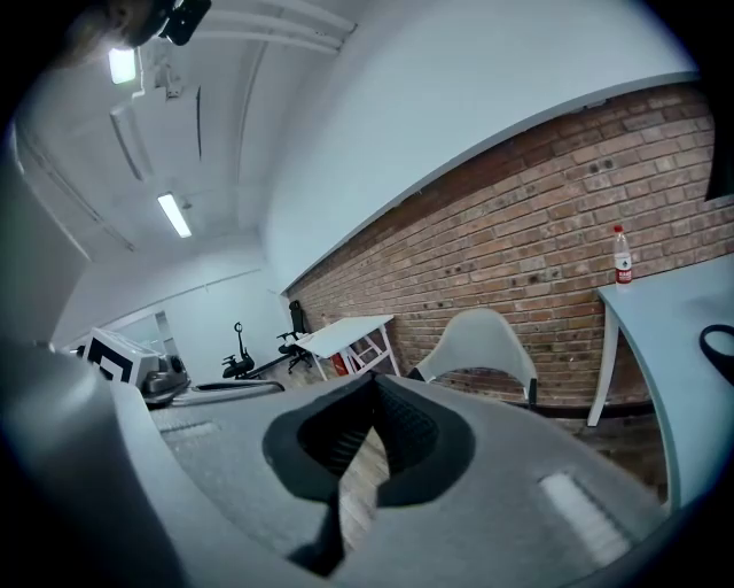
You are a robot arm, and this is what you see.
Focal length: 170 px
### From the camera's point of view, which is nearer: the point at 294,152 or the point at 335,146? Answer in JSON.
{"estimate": "point at 335,146"}

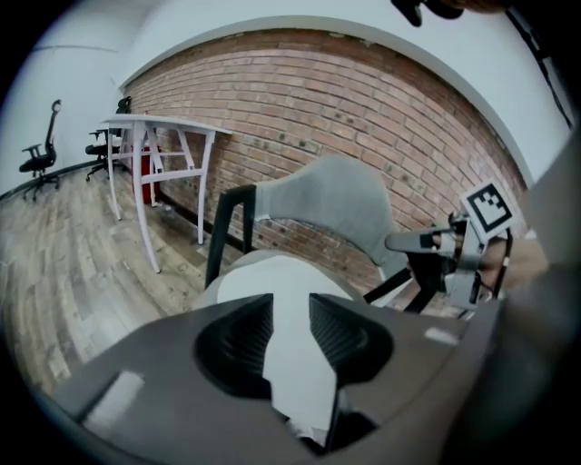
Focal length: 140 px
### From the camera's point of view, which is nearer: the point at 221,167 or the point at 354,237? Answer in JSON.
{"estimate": "point at 354,237"}

